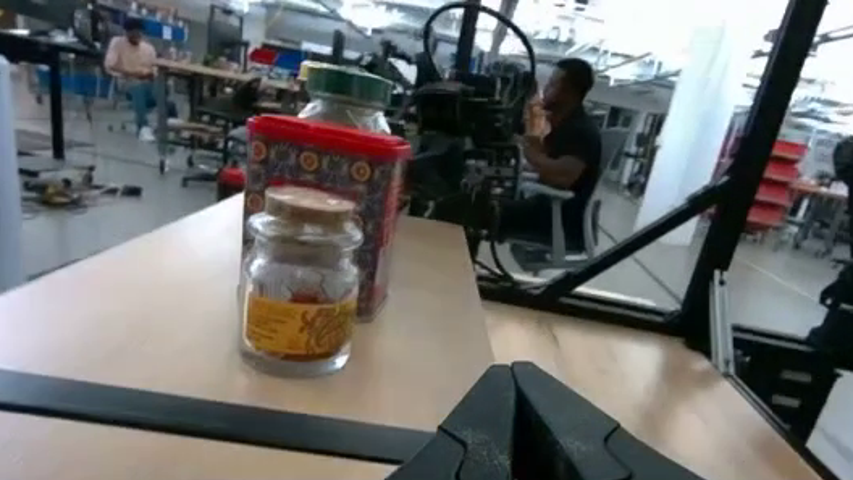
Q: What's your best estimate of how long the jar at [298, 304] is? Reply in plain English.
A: It's about 6.5 cm long.
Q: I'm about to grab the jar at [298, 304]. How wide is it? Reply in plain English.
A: Looks like 4.0 cm.
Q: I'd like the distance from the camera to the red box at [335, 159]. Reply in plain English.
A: About 17.2 cm from the camera.
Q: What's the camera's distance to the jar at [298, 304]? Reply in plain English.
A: The jar at [298, 304] sits about 17.8 cm away.
